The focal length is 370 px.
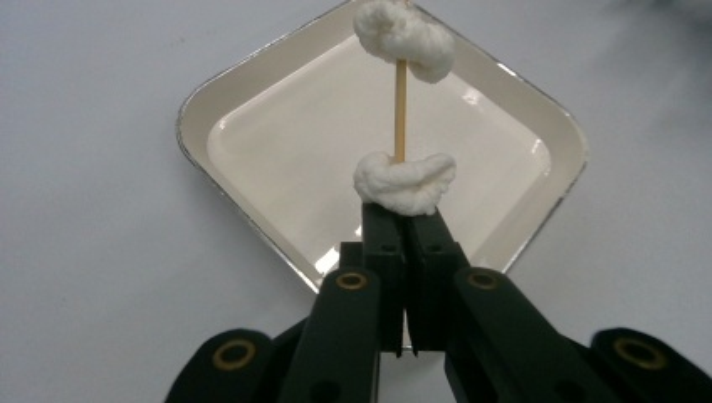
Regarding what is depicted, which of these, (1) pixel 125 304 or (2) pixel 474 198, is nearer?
(1) pixel 125 304

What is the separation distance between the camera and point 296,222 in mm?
158

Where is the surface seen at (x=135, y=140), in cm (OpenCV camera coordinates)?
(-10.3, -2.9, 16.9)

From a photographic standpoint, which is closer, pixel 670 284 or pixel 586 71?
pixel 670 284

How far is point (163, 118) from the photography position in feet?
0.578

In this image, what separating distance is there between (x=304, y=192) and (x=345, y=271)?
0.095 m

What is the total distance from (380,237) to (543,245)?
0.116m

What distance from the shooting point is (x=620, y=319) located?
0.511 ft

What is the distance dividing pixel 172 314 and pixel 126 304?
0.70 inches

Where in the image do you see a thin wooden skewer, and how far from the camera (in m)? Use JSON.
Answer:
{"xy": [400, 93], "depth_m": 0.117}

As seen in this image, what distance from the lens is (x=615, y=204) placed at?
183 mm

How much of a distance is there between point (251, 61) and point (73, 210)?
101 millimetres

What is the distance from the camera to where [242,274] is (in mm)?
147

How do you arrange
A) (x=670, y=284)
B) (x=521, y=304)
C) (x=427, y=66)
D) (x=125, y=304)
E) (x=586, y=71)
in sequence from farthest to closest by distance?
(x=586, y=71) → (x=670, y=284) → (x=125, y=304) → (x=427, y=66) → (x=521, y=304)

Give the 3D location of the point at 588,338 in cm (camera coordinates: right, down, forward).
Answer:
(9.7, 5.7, 15.1)

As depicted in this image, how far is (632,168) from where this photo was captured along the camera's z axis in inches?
7.64

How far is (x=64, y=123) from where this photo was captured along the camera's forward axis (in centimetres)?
16.9

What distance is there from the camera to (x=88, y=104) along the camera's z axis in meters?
0.175

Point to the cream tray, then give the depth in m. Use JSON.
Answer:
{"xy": [195, 126], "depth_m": 0.163}
